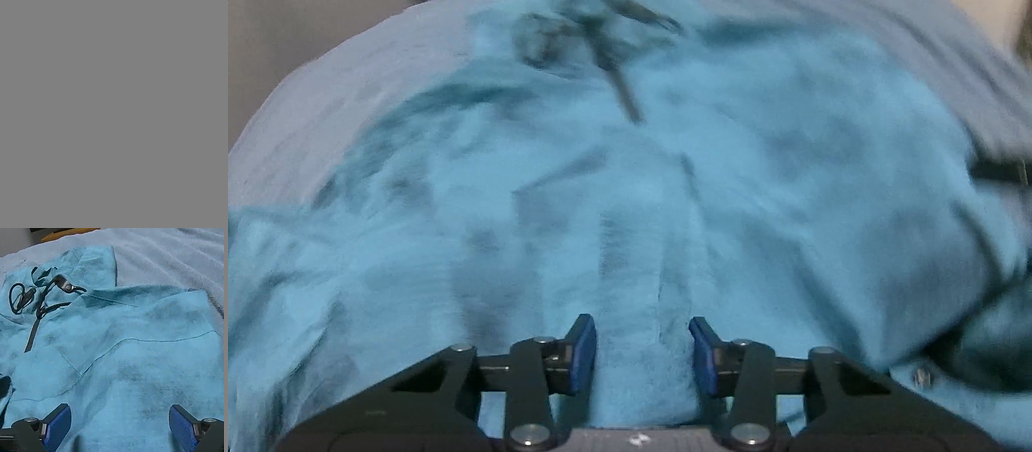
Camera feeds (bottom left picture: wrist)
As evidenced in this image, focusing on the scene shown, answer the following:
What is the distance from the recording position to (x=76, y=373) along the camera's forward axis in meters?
0.334

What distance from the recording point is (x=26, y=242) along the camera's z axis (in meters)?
1.876

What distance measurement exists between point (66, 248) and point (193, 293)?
1.944 ft

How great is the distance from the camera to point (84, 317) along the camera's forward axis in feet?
1.399

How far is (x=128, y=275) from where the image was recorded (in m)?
0.531

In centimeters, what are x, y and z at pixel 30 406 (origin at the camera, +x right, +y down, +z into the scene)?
(-11.2, 9.0, 30.1)

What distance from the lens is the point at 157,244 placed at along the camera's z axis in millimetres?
621

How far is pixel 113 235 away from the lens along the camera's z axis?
79.0 cm

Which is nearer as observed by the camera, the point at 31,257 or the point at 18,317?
the point at 18,317

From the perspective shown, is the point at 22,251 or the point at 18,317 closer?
the point at 18,317

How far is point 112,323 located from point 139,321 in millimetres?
45

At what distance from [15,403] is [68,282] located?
28.2 centimetres

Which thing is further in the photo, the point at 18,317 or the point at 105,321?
the point at 18,317

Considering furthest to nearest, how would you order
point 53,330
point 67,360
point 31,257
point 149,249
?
point 31,257 > point 149,249 > point 53,330 > point 67,360

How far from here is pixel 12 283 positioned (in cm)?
56.4

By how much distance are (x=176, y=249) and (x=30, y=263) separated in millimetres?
494

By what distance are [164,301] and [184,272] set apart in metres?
0.128

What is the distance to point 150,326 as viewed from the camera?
0.345m

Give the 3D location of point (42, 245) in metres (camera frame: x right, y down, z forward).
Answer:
(-0.293, -0.399, 0.913)

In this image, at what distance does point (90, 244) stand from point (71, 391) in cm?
62.9

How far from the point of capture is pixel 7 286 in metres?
0.567

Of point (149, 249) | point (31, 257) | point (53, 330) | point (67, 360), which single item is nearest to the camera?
point (67, 360)

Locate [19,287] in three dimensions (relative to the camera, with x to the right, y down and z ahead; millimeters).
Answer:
(-219, -125, 523)
